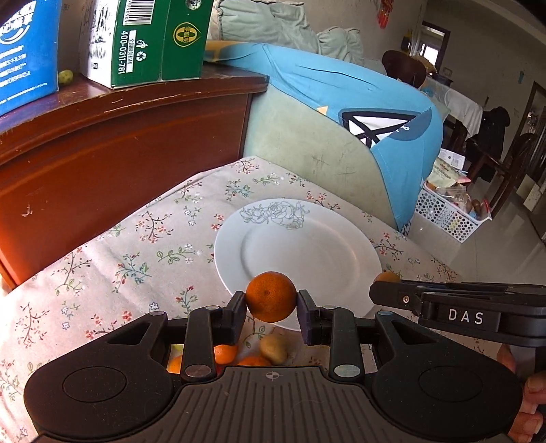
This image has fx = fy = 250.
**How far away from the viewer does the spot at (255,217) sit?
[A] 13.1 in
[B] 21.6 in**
A

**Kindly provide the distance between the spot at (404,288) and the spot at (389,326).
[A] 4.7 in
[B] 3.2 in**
B

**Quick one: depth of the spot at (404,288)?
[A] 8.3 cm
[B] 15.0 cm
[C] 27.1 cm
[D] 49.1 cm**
B

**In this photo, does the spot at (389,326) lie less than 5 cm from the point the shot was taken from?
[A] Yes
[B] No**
B

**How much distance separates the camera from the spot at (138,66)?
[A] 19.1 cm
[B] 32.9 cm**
A

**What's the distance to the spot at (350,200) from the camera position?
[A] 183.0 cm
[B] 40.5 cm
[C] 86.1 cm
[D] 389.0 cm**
B

